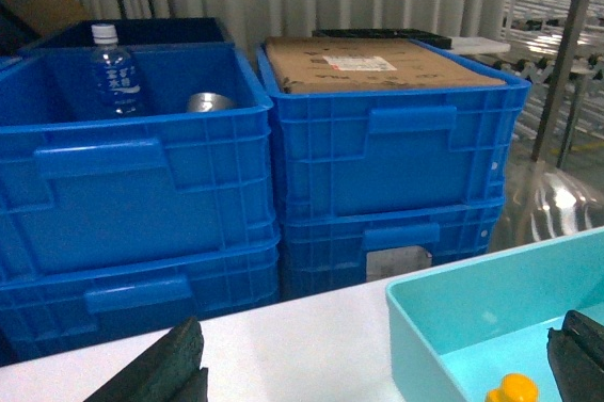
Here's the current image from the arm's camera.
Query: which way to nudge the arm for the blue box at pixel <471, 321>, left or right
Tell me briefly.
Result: My answer: right.
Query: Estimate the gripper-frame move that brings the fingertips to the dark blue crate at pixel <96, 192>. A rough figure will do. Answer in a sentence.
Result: It's 10 inches to the left, 4 inches down and 12 inches forward in the gripper's frame.
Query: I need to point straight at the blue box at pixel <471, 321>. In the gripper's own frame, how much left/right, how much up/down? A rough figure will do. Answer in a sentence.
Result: The sideways and vertical offset from the gripper's axis to the blue box at pixel <471, 321> is 4 inches to the right and 9 inches down.
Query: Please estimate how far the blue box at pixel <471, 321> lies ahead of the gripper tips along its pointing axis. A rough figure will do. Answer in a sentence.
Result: That'd be 9 inches.
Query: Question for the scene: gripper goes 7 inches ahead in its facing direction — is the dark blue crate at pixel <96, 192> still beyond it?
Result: Yes
